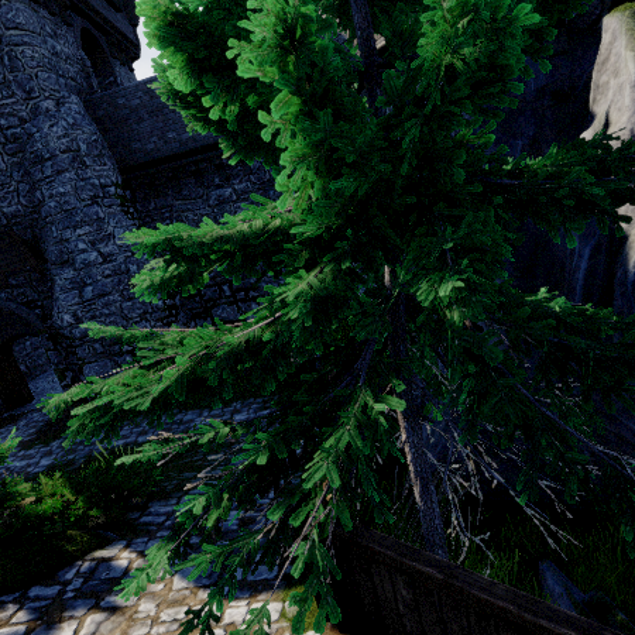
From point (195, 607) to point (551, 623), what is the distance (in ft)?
12.1

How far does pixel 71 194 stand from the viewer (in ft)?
52.0

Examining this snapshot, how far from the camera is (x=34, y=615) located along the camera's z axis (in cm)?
483

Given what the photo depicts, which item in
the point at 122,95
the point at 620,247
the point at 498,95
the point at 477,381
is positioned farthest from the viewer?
the point at 122,95

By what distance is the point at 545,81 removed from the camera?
25.0ft

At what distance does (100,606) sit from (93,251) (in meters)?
13.2

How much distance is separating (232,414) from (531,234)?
9.36 metres

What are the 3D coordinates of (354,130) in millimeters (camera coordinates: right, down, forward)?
(282, -1339, 3291)

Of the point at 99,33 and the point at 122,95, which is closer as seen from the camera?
the point at 122,95

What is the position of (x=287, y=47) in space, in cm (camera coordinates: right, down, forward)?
(-12, -117, 203)

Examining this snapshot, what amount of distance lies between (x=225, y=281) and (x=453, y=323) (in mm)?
16002

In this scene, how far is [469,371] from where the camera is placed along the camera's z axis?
303cm

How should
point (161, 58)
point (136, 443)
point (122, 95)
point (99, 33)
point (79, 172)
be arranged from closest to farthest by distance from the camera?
point (161, 58)
point (136, 443)
point (79, 172)
point (122, 95)
point (99, 33)

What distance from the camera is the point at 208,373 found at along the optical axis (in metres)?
3.79

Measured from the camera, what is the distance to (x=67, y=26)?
17756 millimetres

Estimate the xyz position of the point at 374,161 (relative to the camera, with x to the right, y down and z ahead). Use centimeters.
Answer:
(36, -96, 281)

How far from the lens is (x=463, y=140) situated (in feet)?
14.3

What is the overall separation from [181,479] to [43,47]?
49.3ft

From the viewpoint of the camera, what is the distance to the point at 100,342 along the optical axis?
16.6 m

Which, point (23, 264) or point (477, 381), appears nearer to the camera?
point (477, 381)

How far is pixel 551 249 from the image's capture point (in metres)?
7.24

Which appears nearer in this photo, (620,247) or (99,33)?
(620,247)

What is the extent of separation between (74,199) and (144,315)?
4.35m
